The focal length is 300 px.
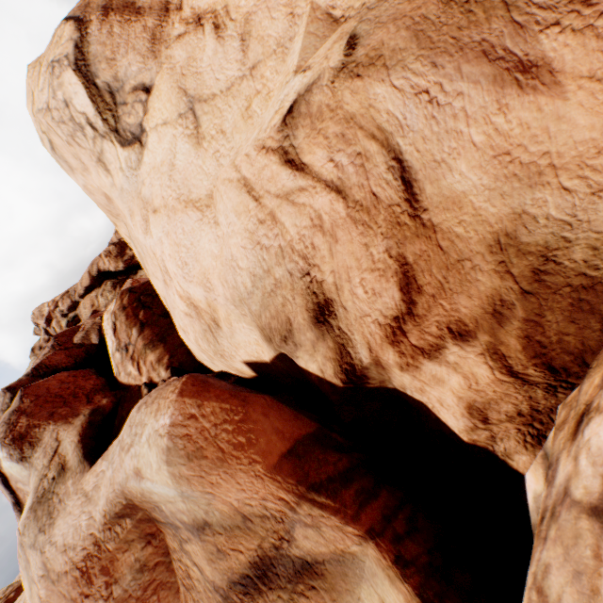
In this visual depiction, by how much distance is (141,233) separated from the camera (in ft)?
21.5

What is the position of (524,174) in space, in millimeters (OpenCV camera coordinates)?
(1992, -1133, 2695)

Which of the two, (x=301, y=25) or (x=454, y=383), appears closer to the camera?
(x=454, y=383)

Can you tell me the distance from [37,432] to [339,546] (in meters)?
7.76

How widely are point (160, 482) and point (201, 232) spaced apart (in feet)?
12.5

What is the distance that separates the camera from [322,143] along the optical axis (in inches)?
133

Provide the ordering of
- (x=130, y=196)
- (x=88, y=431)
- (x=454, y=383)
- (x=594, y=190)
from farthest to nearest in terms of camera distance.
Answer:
(x=130, y=196) → (x=88, y=431) → (x=454, y=383) → (x=594, y=190)

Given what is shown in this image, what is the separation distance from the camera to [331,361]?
3703 millimetres

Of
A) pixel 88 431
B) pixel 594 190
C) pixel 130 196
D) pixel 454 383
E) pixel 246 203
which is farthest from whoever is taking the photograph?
pixel 130 196

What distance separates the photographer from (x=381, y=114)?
9.89 ft

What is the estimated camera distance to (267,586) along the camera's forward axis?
3652 mm

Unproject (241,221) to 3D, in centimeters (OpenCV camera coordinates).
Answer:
(-84, -111, 421)

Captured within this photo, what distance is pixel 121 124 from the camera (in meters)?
6.72

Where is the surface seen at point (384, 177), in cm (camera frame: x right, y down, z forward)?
(87, -129, 315)

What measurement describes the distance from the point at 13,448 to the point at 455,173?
10.3 metres

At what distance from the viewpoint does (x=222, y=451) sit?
11.4ft

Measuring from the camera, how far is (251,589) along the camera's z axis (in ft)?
12.3

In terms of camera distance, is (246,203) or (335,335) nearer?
(335,335)

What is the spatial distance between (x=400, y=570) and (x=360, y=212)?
145 inches

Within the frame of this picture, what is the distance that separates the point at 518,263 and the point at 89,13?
1012 cm

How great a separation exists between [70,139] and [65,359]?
25.0 ft

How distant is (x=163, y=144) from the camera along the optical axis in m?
5.86

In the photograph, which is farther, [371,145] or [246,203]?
[246,203]
